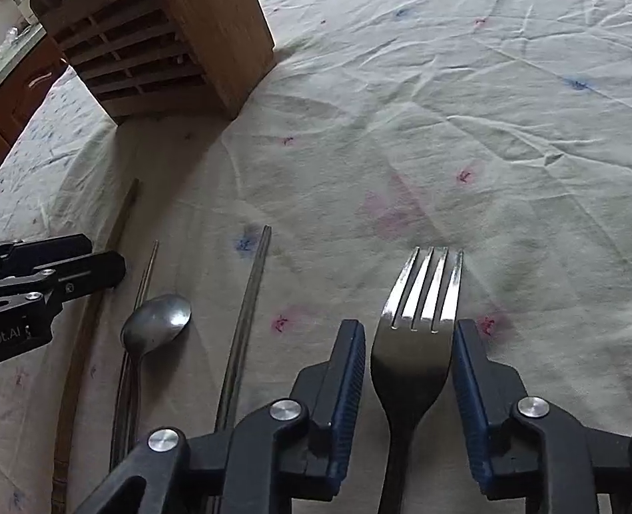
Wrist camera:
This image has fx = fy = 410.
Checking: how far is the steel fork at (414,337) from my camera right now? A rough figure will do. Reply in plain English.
In camera coordinates, the steel fork at (414,337) has a depth of 11cm.
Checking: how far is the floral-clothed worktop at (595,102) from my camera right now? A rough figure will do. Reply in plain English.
In camera coordinates, the floral-clothed worktop at (595,102) has a depth of 15cm.
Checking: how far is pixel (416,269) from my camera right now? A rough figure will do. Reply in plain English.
In camera coordinates, pixel (416,269) has a depth of 13cm.
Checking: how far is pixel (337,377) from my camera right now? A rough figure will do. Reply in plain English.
In camera coordinates, pixel (337,377) has a depth of 10cm.
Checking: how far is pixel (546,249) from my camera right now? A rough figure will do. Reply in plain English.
In camera coordinates, pixel (546,249) has a depth of 12cm.
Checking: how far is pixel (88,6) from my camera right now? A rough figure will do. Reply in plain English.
In camera coordinates, pixel (88,6) has a depth of 19cm.
